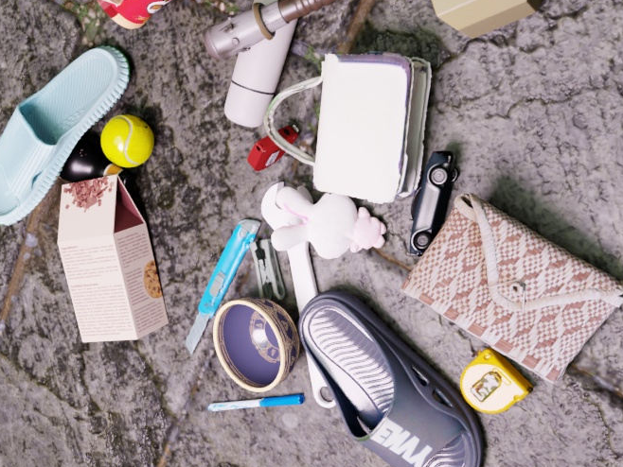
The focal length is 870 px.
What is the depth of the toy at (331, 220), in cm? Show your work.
Edges: (262, 212), (384, 239)
Physical size ~ 13.9 cm
Size in the image = sqrt((384 - 262)**2 + (239 - 212)**2) = 125 px
Distance = focal length * physical size / size in the image = 870 * 13.9 / 125 = 96.7 cm
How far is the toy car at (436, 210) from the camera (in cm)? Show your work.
Edges: (448, 150), (415, 255)
Physical size ~ 11.4 cm
Size in the image = sqrt((448 - 415)**2 + (255 - 150)**2) = 110 px
Distance = focal length * physical size / size in the image = 870 * 11.4 / 110 = 90.2 cm
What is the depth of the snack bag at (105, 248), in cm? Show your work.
Edges: (88, 180), (127, 340)
Physical size ~ 21.6 cm
Size in the image = sqrt((127 - 88)**2 + (340 - 180)**2) = 165 px
Distance = focal length * physical size / size in the image = 870 * 21.6 / 165 = 113.9 cm
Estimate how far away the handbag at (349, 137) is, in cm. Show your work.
Edges: (264, 121), (426, 121)
Physical size ~ 17.3 cm
Size in the image = 426 - 264 = 162 px
Distance = focal length * physical size / size in the image = 870 * 17.3 / 162 = 92.9 cm
